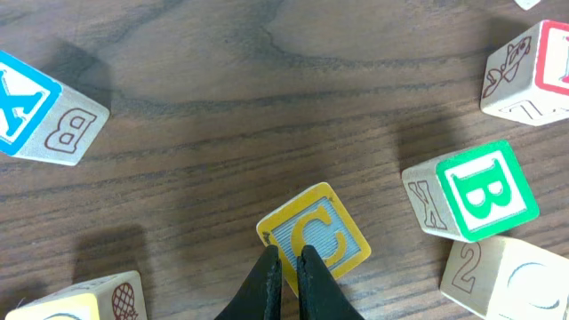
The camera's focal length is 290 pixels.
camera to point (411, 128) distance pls around 13.5 centimeters
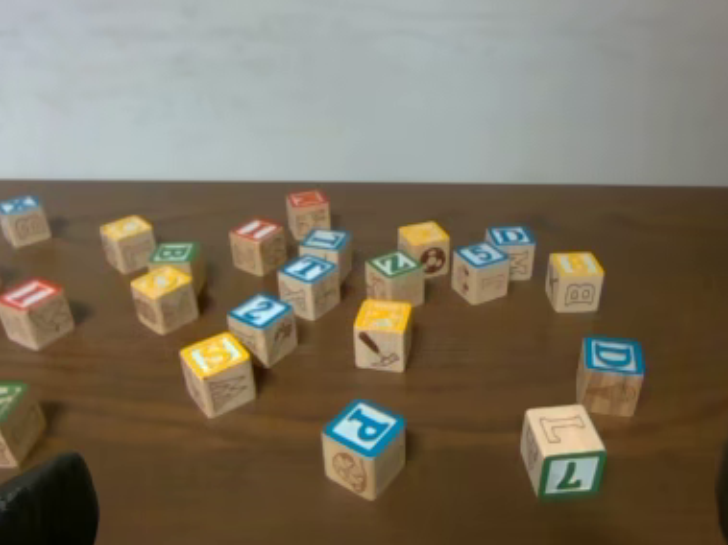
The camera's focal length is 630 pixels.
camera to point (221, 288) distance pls around 45.9 centimeters
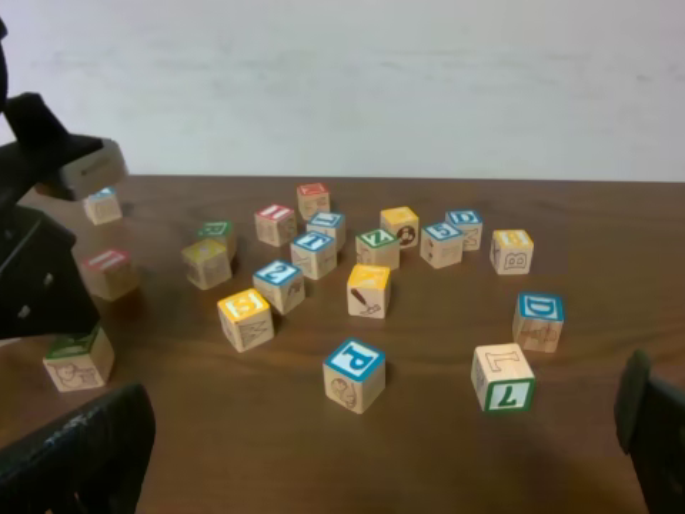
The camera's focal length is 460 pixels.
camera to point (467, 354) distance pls around 33.1 centimeters
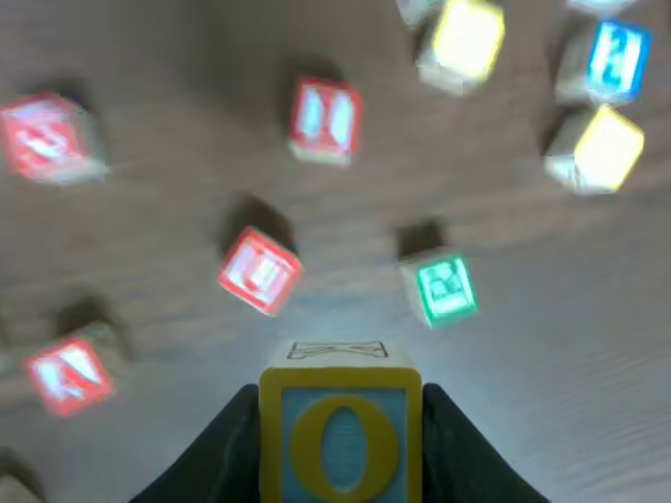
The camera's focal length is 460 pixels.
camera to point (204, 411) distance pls around 25.0 centimeters
